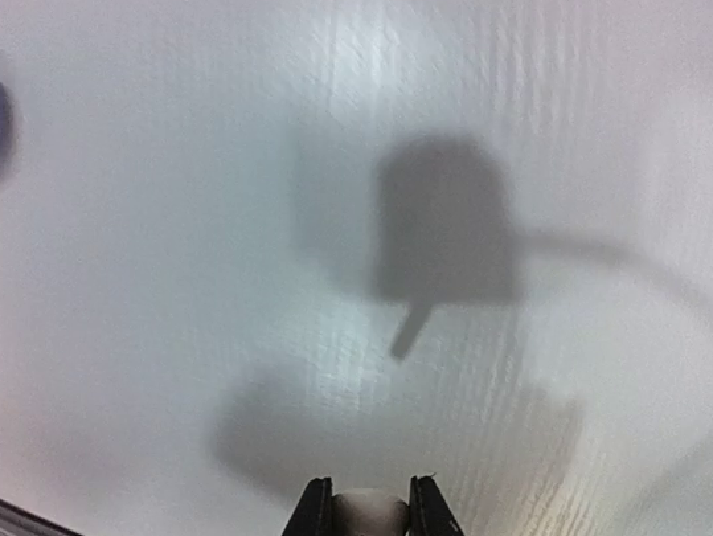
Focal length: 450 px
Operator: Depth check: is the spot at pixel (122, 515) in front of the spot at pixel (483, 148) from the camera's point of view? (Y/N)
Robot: N
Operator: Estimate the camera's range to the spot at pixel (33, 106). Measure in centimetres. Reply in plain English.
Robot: In this image, the depth of the spot at pixel (33, 106) is roughly 12.9 centimeters.
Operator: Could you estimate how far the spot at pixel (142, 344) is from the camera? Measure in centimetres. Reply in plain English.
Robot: The scene depth at the spot at pixel (142, 344) is 15.2 centimeters.
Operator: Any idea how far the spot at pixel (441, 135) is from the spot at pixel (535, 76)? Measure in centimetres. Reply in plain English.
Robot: Measured in 3D, the distance from the spot at pixel (441, 135) to the spot at pixel (535, 76) is 3.4 centimeters.
